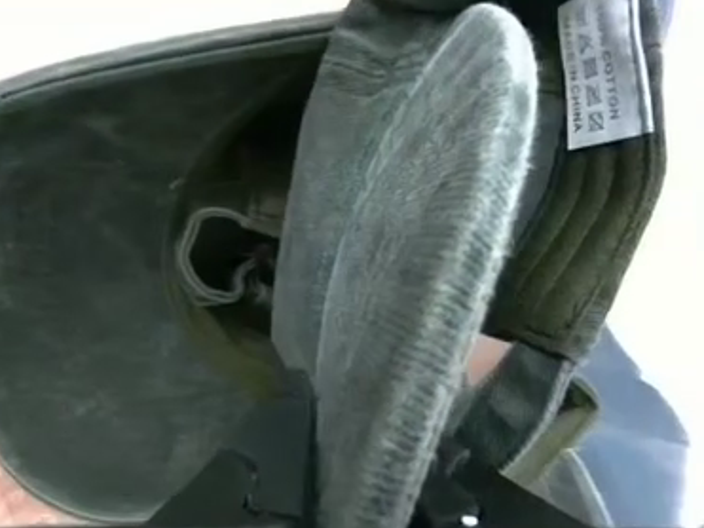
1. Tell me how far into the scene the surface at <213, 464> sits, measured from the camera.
about 7.0 centimeters
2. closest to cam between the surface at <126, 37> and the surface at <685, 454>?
the surface at <126, 37>
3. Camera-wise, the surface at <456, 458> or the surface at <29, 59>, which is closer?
the surface at <456, 458>
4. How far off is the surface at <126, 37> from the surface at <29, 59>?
about 3.7 centimeters
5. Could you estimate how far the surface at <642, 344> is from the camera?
about 45.9 centimeters
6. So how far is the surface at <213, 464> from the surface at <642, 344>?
about 44.9 centimeters
